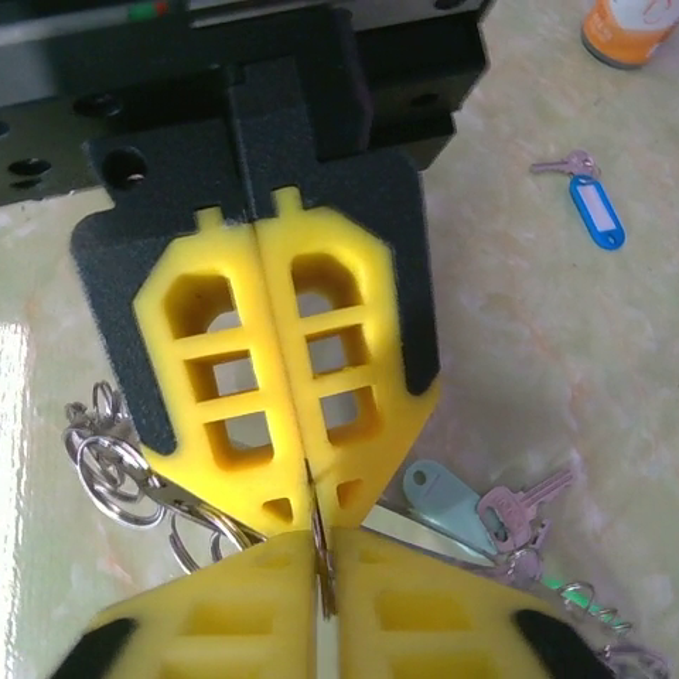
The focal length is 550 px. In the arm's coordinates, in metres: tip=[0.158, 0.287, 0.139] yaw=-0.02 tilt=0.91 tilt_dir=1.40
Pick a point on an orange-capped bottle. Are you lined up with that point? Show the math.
Orange-capped bottle: at (623, 34)
Spot straight below the gripper: (258, 587)
Offset right in the image ≈ 0.221 m
Offset up in the image ≈ 0.321 m
Image right, in the arm's axes = (cos(yaw), sin(yaw)) = (cos(-0.02), sin(-0.02)) = (1.000, -0.020)
Image up, in the arm's axes = (-sin(yaw), cos(yaw)) = (0.020, 1.000)
Move = offset right · image right + offset up · image up = 0.221 · (1.000, -0.020) + 0.321 · (0.020, 1.000) = (0.227, 0.317) m
Target = tip + move = (0.158, 0.287) + (0.227, 0.317) = (0.385, 0.604) m
Length of the move = √(0.227² + 0.317²) = 0.390 m
Lined up (within 0.02 m)? 0.390 ≥ 0.02, so no
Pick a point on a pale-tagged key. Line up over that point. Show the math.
Pale-tagged key: at (505, 505)
Spot straight below the gripper: (258, 587)
Offset right in the image ≈ 0.104 m
Offset up in the image ≈ 0.031 m
Image right, in the arm's axes = (cos(yaw), sin(yaw)) = (cos(-0.02), sin(-0.02)) = (1.000, -0.020)
Image up, in the arm's axes = (-sin(yaw), cos(yaw)) = (0.020, 1.000)
Move = offset right · image right + offset up · image up = 0.104 · (1.000, -0.020) + 0.031 · (0.020, 1.000) = (0.105, 0.029) m
Target = tip + move = (0.158, 0.287) + (0.105, 0.029) = (0.263, 0.316) m
Length of the move = √(0.105² + 0.029²) = 0.109 m
Lined up before moving (within 0.02 m)? 0.109 ≥ 0.02, so no
